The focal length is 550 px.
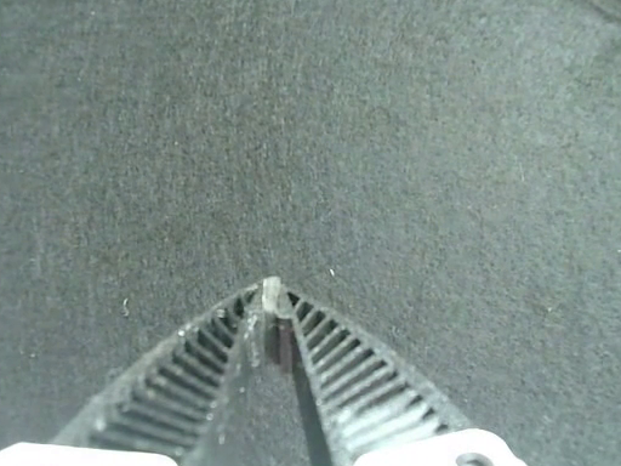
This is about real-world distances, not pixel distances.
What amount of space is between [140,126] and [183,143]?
0.01 metres

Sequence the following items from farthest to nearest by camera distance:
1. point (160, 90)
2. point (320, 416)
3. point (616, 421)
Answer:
point (160, 90) > point (616, 421) > point (320, 416)

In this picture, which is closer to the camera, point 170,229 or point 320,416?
point 320,416

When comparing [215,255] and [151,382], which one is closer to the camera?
[151,382]

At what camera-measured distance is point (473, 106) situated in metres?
0.16

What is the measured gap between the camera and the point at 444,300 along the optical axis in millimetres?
153

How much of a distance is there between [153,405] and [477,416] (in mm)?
93

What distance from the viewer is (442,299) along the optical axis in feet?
0.50

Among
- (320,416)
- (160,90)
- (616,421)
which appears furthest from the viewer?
(160,90)

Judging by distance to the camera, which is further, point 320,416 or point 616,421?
point 616,421

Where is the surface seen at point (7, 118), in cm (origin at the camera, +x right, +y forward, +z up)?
(-9.6, 17.5, 3.6)

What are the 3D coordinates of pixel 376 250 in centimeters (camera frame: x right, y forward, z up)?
(1.9, 15.7, -0.5)

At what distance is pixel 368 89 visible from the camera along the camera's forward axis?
0.550 ft

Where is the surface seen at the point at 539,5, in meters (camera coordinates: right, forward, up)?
(0.072, 0.170, 0.072)

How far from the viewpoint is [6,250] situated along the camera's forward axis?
166 millimetres

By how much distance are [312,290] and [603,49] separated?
0.12 m

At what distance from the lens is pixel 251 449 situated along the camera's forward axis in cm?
14.9

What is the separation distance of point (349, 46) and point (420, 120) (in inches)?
1.31

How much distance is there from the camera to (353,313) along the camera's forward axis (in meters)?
0.15

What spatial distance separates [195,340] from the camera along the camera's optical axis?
0.10 meters

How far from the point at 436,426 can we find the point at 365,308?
71mm

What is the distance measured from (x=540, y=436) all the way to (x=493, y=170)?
7.2 cm

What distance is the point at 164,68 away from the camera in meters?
0.17
